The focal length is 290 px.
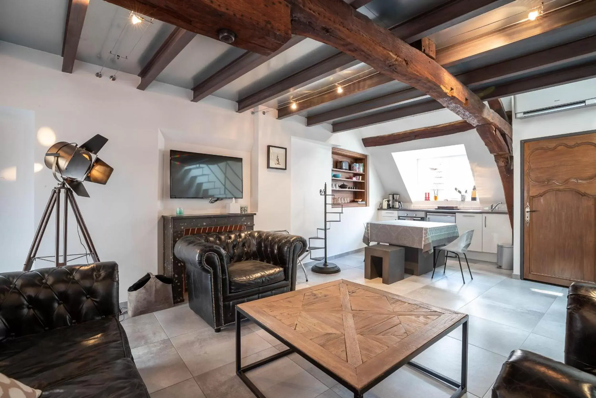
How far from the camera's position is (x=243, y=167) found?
14.1 ft

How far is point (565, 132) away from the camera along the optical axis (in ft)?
12.8

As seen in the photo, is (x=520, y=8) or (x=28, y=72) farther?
(x=28, y=72)

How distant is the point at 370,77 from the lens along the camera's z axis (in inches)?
126

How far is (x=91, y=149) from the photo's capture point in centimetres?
261

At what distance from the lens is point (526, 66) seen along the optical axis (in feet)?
8.95

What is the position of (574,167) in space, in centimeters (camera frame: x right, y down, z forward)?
(366, -41, 381)

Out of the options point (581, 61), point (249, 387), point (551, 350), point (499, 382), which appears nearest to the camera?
point (499, 382)

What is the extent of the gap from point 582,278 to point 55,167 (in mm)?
6047

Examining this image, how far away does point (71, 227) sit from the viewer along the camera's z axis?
2881mm

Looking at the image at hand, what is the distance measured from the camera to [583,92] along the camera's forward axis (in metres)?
3.64

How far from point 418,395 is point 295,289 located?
68.4 inches

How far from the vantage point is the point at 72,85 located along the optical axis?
2852 millimetres

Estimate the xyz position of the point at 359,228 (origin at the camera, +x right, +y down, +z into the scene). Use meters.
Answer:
(1.33, 0.63, 6.23)

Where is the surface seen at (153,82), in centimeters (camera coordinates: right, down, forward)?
(-168, -135, 336)

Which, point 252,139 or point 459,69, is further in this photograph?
point 252,139

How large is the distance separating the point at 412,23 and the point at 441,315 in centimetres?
206

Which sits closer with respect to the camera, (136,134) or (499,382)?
(499,382)

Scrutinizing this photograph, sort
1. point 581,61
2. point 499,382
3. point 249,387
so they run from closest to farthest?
point 499,382 < point 249,387 < point 581,61

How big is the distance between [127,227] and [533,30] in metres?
4.13

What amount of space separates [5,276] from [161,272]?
73.5 inches

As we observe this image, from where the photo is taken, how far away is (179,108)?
3541 mm

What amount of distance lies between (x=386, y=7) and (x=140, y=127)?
9.03 feet
